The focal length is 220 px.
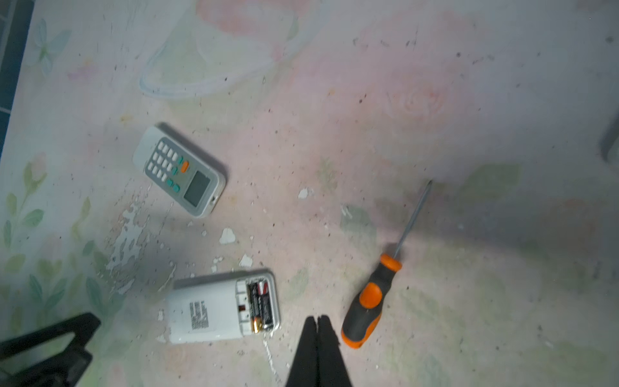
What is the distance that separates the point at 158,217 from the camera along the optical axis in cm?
27.9

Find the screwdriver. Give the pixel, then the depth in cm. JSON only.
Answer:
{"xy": [367, 302], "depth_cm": 18.5}

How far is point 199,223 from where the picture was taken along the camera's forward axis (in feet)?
0.860

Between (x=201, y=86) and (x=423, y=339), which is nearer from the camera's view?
(x=423, y=339)

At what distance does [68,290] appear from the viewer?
0.309 metres

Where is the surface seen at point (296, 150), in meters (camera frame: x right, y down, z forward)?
(-0.020, -0.053, 0.239)

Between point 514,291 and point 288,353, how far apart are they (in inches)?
8.24

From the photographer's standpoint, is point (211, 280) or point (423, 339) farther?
point (211, 280)

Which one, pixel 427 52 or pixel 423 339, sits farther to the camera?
pixel 427 52

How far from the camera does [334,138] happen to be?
22.9 cm

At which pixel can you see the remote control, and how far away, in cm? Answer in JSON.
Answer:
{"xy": [204, 310], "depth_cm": 23.1}

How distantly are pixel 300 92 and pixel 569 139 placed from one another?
9.56 inches

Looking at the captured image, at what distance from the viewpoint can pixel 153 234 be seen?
0.278 metres

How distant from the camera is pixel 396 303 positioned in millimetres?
200

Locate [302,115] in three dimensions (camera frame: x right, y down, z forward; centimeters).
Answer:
(-1.4, -9.0, 24.1)

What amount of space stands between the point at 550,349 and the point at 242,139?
0.333 m

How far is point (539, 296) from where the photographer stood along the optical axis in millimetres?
174

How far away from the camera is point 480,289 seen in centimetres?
18.4

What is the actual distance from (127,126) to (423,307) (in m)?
0.424
